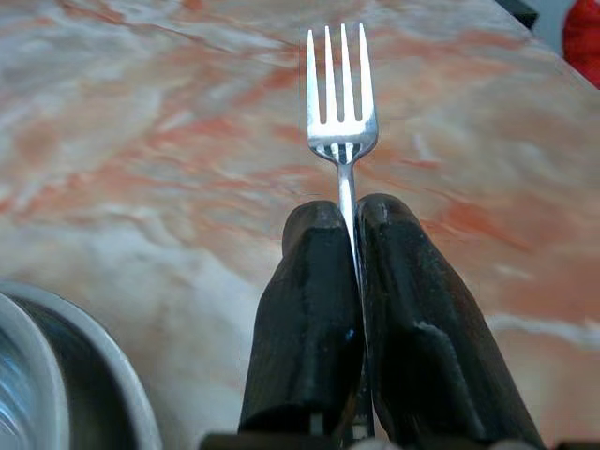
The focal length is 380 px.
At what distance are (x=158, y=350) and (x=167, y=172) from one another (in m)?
0.12

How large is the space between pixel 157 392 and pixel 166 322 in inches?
1.18

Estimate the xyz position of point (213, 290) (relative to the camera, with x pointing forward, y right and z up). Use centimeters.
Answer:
(17.7, -4.0, -3.4)

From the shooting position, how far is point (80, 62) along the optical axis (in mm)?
330

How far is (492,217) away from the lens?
209 mm

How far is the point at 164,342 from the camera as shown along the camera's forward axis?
0.16 m

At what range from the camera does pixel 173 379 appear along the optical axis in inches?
5.85

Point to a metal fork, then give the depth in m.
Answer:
(342, 134), 0.120 m

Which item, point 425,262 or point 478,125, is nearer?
point 425,262

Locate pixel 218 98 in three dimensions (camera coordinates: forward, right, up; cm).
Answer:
(29.1, -6.1, 9.2)

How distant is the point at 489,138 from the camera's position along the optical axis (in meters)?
0.26

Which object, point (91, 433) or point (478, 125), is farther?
point (478, 125)

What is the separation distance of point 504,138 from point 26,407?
291mm

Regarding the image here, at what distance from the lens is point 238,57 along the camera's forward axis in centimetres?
33.6

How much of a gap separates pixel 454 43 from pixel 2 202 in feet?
1.26

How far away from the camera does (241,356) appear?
155 millimetres

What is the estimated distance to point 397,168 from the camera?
0.24 meters

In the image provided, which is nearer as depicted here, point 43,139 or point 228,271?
point 228,271
